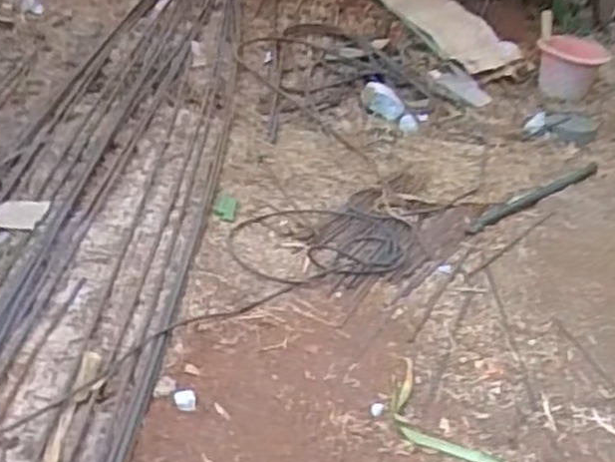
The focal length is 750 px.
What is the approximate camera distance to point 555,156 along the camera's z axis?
82.14 inches

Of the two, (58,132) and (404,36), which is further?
(404,36)

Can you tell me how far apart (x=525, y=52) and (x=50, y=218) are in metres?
1.62

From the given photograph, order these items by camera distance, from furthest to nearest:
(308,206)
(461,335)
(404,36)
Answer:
1. (404,36)
2. (308,206)
3. (461,335)

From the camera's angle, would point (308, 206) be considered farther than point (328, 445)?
Yes

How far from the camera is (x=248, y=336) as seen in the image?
1.42m

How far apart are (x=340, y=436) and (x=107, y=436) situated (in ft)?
1.22

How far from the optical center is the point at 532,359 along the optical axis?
55.15 inches

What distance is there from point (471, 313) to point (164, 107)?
1.18 metres

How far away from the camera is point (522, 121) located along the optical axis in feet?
7.44

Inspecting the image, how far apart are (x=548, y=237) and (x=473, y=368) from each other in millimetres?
498

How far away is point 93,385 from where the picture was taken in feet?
4.08

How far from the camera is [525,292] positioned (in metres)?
1.57

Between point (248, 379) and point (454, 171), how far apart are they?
0.91m

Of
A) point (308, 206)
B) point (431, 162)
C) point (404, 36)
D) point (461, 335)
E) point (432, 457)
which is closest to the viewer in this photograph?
point (432, 457)

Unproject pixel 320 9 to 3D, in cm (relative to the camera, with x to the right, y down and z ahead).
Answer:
(4.3, -73.9, 251.3)

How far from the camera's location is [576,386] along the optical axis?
1348mm

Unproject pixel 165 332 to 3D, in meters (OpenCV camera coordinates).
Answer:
(-0.256, 0.184, 1.354)

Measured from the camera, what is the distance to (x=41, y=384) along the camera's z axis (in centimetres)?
125.3

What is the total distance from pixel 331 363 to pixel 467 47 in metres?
1.40

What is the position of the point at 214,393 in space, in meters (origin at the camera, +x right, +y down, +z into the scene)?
(-0.158, 0.278, 1.276)

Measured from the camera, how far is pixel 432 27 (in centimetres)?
242.4
